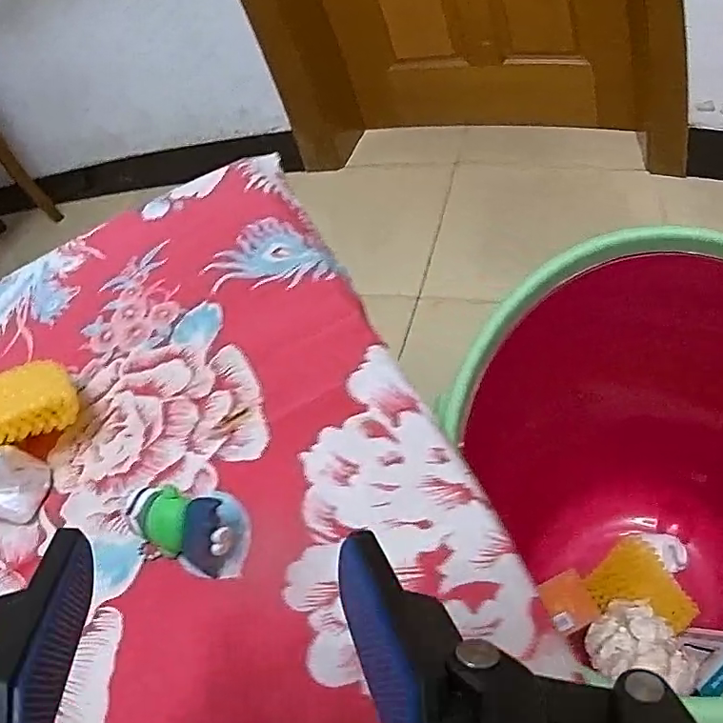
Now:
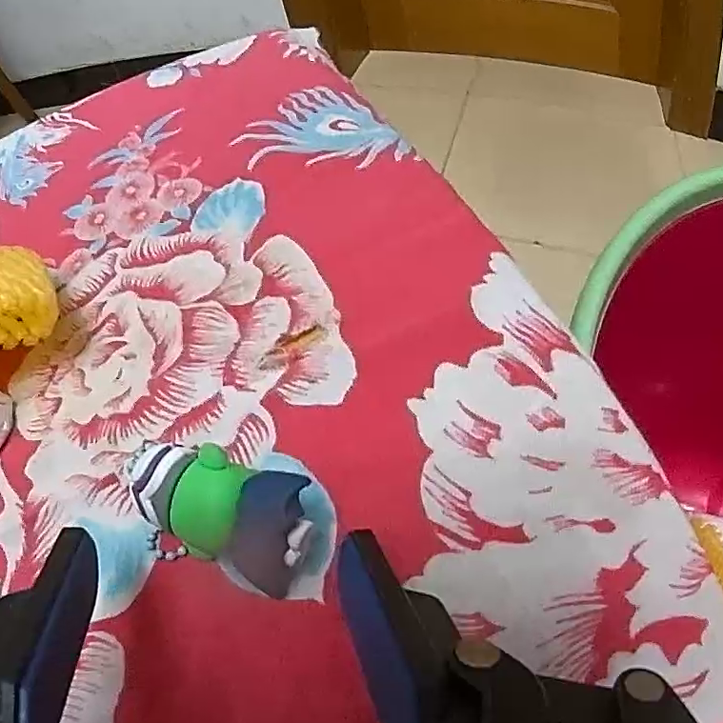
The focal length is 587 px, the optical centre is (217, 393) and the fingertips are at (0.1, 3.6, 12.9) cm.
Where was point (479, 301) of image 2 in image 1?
[355, 383]
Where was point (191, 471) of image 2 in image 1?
[158, 501]
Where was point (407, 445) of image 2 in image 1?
[296, 481]
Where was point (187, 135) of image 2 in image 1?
[170, 265]
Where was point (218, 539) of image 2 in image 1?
[176, 542]
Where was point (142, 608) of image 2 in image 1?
[134, 591]
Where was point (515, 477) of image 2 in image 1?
[365, 497]
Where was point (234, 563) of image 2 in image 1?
[187, 557]
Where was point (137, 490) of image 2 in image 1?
[129, 517]
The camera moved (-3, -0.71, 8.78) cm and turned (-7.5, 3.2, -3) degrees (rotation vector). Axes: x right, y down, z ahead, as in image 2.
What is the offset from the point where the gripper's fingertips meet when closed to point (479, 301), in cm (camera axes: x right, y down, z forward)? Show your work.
In image 1: (355, 383)
Lens distortion: too large to triangulate
Depth by eye ≈ 15.5 cm
Right of the camera ≈ 7.5 cm
Down from the camera ≈ -2.6 cm
Offset = (right, down, depth) - fingertips = (7.5, -2.6, 15.5) - (0.1, 3.6, 12.9) = (7.4, -6.2, 2.6) cm
Between the fingers? no
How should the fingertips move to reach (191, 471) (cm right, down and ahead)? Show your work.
In image 1: (158, 501)
Lens distortion: small
Without the rotation = (158, 501) rotated by (7.5, -3.2, 3) degrees = (122, 419)
Disparity in x = 122 - 191 = -69 px
Pixels from centre = 122 - 217 = -95 px
Depth = (focal length · move right - pixels from centre · move ahead) / disparity = (587 · (-3) - (-95) · 8.78) / (-69) = (-1761 - (-834.1)) / (-69) = -926.9 / (-69) = 13.4 cm
Right of the camera = (x - centre x) · depth / focal length = (191 - 217) · 13.4 / 587 = -0.6 cm
Down from the camera = (y - centre y) · depth / focal length = (471 - 393) · 13.4 / 587 = 1.8 cm
Offset = (right, down, depth) - fingertips = (-0.6, 1.8, 13.4) - (0.1, 3.6, 12.9) = (-0.7, -1.8, 0.5) cm
Between the fingers? maybe
